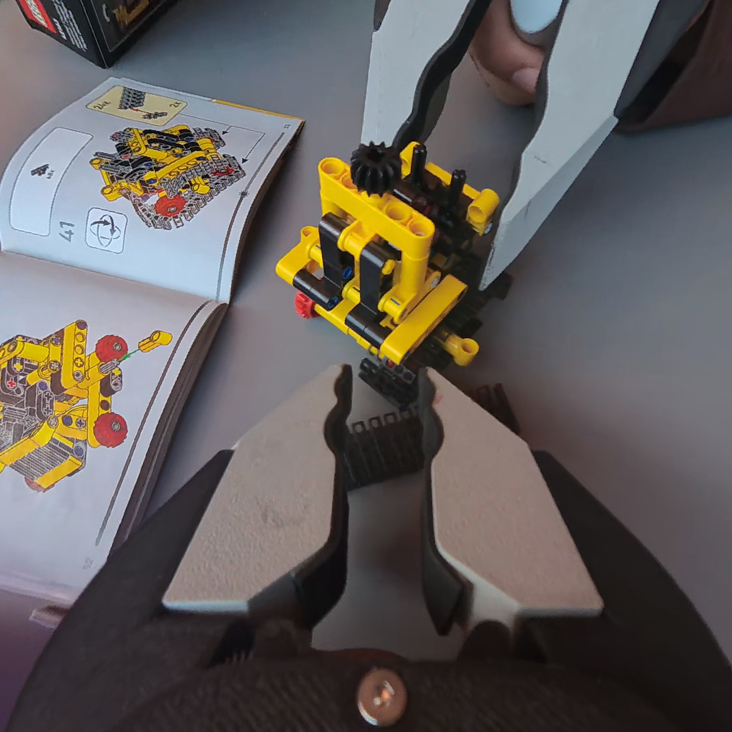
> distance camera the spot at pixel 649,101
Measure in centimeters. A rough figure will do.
Around 24 cm.
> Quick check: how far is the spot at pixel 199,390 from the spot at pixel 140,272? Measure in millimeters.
Around 61 mm.
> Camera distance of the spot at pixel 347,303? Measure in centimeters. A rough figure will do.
Around 15 cm.
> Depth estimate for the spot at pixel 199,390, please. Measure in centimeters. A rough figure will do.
Around 17 cm.
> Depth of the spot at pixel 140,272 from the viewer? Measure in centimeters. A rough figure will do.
Around 19 cm.
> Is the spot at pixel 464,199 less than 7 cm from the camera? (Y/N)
N.
